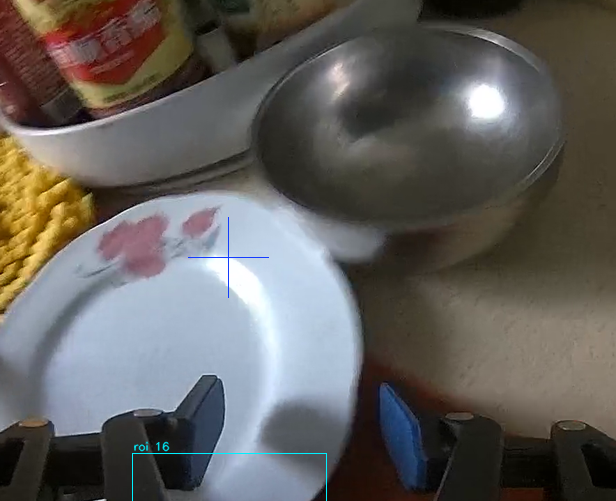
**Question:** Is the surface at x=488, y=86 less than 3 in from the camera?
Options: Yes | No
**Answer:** No

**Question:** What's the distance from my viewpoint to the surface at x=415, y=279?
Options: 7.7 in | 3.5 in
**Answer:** 7.7 in

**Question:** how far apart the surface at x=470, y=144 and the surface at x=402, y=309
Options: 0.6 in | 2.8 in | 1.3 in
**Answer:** 2.8 in

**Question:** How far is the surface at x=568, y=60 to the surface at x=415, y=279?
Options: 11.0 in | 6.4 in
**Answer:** 6.4 in

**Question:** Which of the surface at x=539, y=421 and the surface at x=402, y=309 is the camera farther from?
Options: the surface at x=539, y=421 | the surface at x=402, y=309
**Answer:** the surface at x=402, y=309

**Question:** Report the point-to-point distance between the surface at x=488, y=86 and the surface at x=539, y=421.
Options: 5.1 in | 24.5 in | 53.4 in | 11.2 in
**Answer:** 5.1 in

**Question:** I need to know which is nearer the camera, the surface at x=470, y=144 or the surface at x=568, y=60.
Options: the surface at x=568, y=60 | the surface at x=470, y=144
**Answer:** the surface at x=470, y=144

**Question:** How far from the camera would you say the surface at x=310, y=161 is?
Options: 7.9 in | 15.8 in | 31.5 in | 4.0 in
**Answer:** 7.9 in

